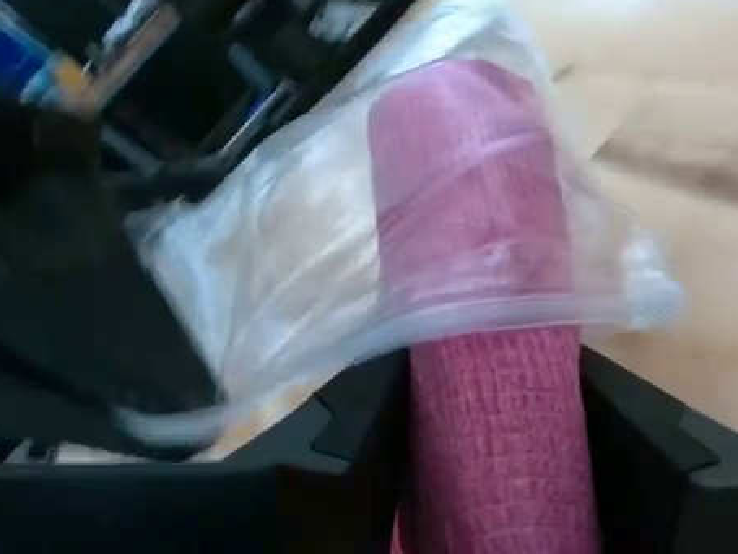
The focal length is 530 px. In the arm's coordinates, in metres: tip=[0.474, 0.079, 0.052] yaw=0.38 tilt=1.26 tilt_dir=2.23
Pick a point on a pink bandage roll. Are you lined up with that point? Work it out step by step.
Pink bandage roll: pixel (472, 197)
Going straight down, the gripper lands at: (486, 352)
Offset right in the picture ≈ 0.021 m, ignoring height (the point only appears left of the landing spot because of the viewpoint)
Offset up in the picture ≈ 0.006 m
Picture right, in the arm's axes = (cos(yaw), sin(yaw)) = (cos(0.38), sin(0.38)) = (0.929, 0.371)
Picture up, in the arm's axes = (-sin(yaw), cos(yaw)) = (-0.371, 0.929)
Move = offset right × picture right + offset up × picture up = 0.021 × (0.929, 0.371) + 0.006 × (-0.371, 0.929) = (0.017, 0.013) m
Target = tip + move = (0.474, 0.079) + (0.017, 0.013) = (0.491, 0.092) m
Distance to move = √(0.017² + 0.013²) = 0.021 m
Lined up (within 0.02 m)? 0.021 ≥ 0.02, so no
